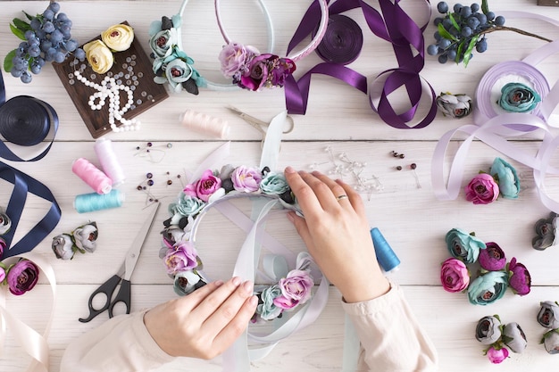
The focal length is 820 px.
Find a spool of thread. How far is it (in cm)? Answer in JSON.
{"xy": [98, 201], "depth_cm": 105.7}
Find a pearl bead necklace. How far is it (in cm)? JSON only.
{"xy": [113, 101], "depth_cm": 107.2}
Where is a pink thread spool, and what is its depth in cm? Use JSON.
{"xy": [204, 124], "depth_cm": 105.9}
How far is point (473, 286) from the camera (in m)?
1.049
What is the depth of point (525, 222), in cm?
107.3
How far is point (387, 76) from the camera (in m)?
1.074
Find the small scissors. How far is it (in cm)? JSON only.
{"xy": [121, 275], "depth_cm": 107.1}
